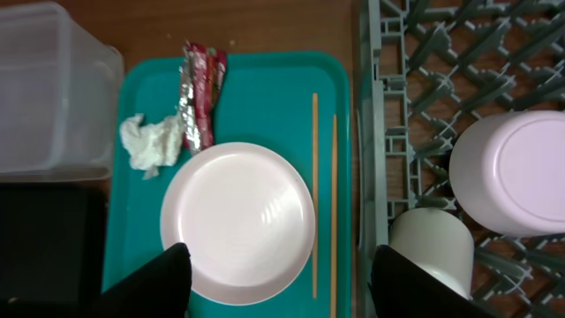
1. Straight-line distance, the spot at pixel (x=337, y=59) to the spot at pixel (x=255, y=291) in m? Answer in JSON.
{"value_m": 0.298}
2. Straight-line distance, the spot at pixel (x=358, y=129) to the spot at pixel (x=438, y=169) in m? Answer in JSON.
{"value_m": 0.095}
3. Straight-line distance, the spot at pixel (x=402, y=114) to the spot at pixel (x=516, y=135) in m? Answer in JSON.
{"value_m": 0.115}
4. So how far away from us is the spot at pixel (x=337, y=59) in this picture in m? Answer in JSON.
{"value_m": 0.360}
